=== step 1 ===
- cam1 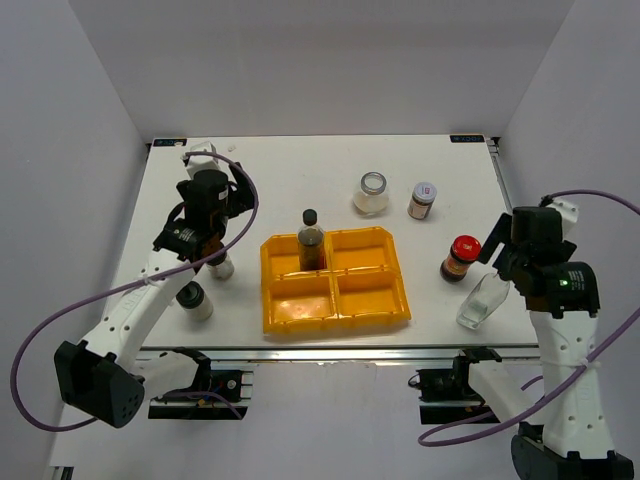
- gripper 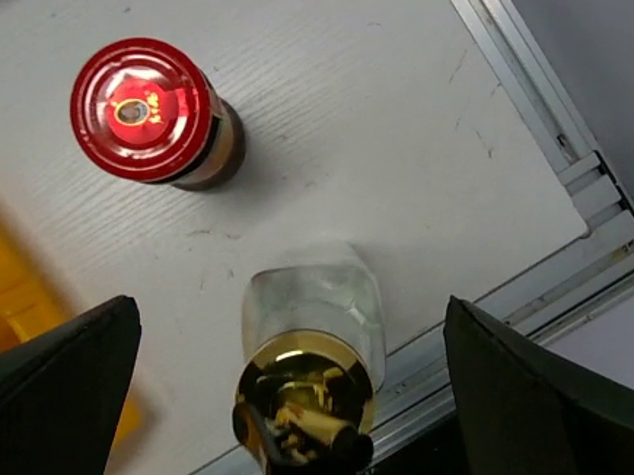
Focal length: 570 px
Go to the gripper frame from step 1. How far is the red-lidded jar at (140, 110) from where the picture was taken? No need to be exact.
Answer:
That's 26 centimeters.
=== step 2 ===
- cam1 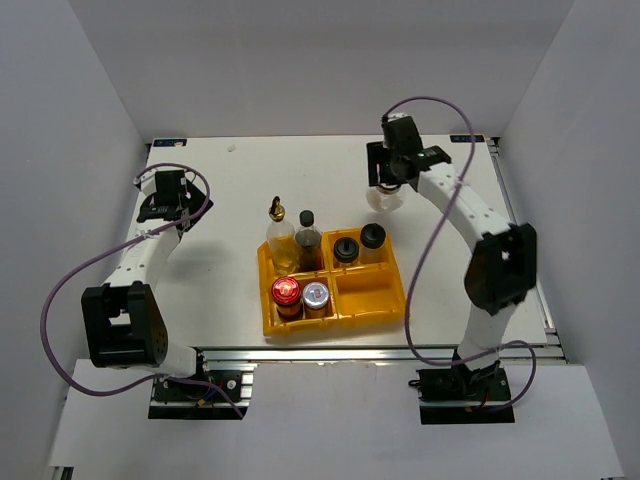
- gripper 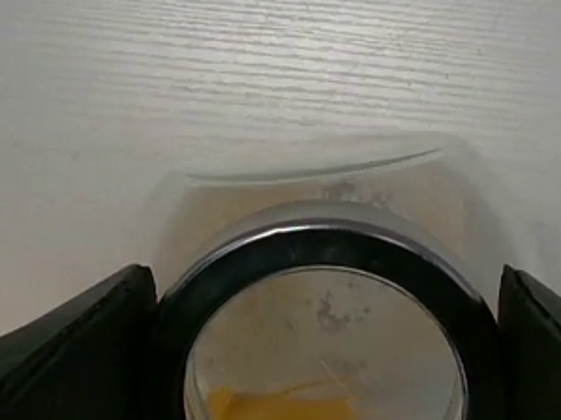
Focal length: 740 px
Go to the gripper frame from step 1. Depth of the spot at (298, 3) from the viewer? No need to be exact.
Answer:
Maybe 39 centimeters.
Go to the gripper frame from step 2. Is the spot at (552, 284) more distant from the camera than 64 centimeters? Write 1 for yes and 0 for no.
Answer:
0
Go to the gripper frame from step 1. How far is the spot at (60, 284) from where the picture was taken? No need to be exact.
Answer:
Roughly 40 centimeters from the viewpoint.
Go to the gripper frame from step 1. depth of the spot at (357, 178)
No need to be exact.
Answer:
40 centimeters, roughly.
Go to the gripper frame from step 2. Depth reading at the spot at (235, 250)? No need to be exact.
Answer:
13 centimeters.
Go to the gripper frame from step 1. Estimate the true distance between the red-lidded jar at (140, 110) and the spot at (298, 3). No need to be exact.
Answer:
Around 18 centimeters.
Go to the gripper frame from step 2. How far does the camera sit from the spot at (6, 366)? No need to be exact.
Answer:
It's roughly 10 centimeters from the lens.
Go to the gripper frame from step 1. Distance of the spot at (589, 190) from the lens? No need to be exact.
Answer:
Roughly 41 centimeters from the viewpoint.
